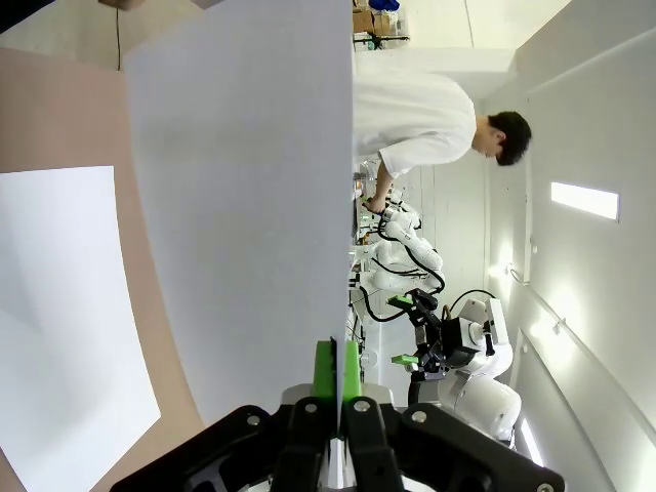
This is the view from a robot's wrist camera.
Q1. is the spot at pixel x=118, y=120 closer than 730 millimetres to the camera
A1. Yes

Q2. For this image, determine the depth of the spot at pixel x=434, y=17. Report lengths in millimeters. Digits only.
A2. 3767

Q3. Let me know the depth of the spot at pixel x=548, y=438. Report lengths in millimeters. Digits only.
A3. 3068

Q4. From the camera's point of view, is the spot at pixel x=29, y=257 or the spot at pixel x=428, y=56 farther away?
A4. spot at pixel x=428, y=56

Q5. What distance is there between the spot at pixel x=434, y=17 and the spot at pixel x=147, y=344? Report lengths in millimeters. Digits only.
A5. 4829

Q6. The spot at pixel x=29, y=257 to the spot at pixel x=428, y=56, how far? Report lengths in millimeters. Digits only.
A6. 4702

Q7. Give an estimate of the distance between the spot at pixel x=548, y=438 and the spot at pixel x=140, y=394. Report lengths in millimeters. Digits only.
A7. 4009

